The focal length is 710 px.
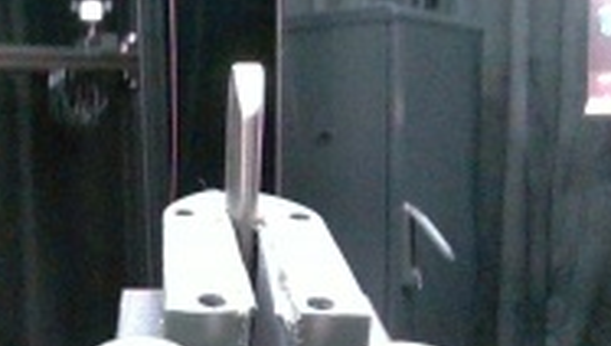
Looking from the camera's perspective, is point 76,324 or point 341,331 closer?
point 341,331

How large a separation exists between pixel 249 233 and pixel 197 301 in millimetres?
26

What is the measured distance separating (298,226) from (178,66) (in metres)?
1.527

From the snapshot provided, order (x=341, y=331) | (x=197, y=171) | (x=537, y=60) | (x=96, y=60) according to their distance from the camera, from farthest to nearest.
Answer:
1. (x=537, y=60)
2. (x=197, y=171)
3. (x=96, y=60)
4. (x=341, y=331)

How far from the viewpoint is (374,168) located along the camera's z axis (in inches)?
64.15

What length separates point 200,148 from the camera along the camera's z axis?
1577 millimetres

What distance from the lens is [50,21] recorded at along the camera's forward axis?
1.451m

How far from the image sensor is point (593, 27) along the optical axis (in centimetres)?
176.8

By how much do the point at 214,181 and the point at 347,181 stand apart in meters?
0.308

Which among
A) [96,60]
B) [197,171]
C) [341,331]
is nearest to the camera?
[341,331]

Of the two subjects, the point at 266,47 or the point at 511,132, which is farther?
the point at 511,132

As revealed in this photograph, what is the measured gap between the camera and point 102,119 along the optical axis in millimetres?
1575

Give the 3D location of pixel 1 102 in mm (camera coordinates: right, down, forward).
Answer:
(-616, -145, 1367)

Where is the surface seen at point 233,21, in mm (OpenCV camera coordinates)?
(-156, -318, 1505)

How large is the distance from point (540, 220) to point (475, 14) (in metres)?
0.599

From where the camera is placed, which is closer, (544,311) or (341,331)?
(341,331)

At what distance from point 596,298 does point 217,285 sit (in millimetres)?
2088

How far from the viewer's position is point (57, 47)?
1.414 metres

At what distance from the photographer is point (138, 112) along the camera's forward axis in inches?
60.98

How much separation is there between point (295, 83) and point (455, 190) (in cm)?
53.8

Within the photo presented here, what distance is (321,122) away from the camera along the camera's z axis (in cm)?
169.1

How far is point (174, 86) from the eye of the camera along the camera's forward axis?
1591mm

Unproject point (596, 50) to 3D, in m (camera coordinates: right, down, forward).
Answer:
(0.644, -0.275, 1.769)
